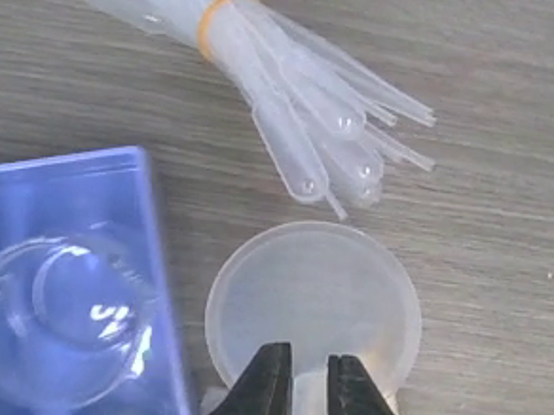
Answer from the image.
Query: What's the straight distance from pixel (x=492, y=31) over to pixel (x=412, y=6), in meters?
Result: 0.036 m
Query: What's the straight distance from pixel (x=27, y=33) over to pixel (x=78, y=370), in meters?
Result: 0.142 m
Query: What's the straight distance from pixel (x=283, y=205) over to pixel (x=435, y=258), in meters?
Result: 0.070 m
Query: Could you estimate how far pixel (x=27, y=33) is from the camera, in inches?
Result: 12.3 in
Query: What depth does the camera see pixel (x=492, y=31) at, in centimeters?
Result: 32.1 cm
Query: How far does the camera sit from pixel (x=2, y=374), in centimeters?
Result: 25.5 cm
